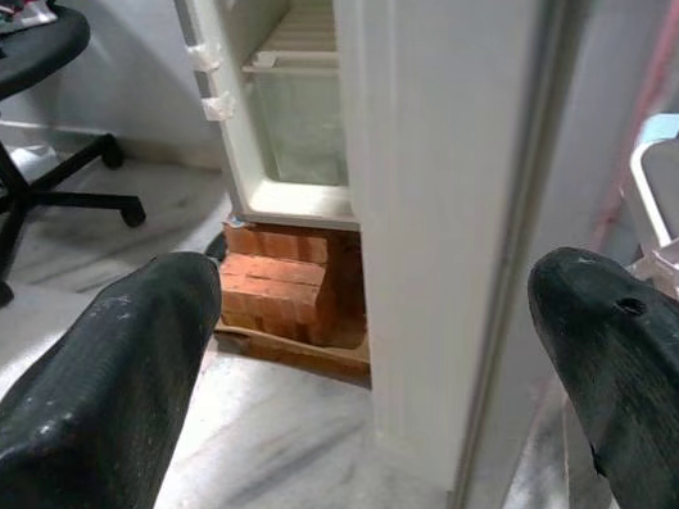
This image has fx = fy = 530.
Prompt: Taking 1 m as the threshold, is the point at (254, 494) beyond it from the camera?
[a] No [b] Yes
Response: a

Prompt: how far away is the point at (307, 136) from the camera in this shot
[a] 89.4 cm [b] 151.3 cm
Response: a

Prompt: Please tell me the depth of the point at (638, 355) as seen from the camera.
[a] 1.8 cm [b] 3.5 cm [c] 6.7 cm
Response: c

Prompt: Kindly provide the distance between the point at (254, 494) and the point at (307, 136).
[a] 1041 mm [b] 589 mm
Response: b

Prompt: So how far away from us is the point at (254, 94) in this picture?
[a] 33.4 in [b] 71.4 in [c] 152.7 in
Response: a

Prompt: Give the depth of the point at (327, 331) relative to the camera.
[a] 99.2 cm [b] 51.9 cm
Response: a

